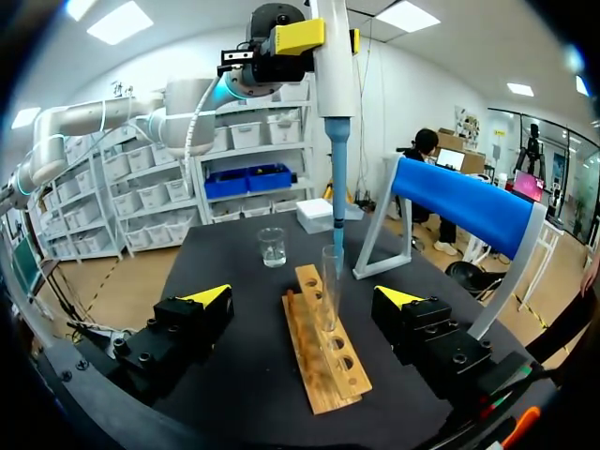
The point at (216, 64) is less than 910 millimetres from camera, true? (Y/N) N
The point at (335, 115) is less than 200 millimetres from camera, true? (Y/N) Y
The point at (140, 267) is less than 3600 millimetres from camera, true? (Y/N) Y
The point at (257, 55) is less than 70 millimetres from camera, true? (Y/N) N
The point at (365, 279) is less than 170 millimetres from camera, true? (Y/N) N
The point at (321, 65) is less than 40 millimetres from camera, true? (Y/N) N
